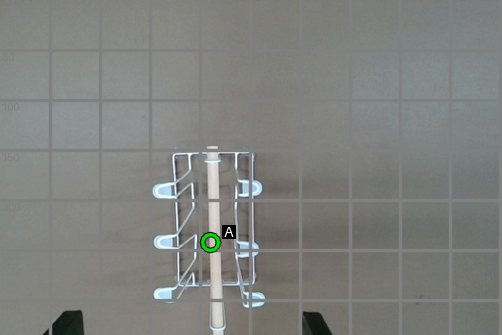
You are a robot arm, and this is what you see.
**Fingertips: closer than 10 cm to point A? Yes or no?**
no

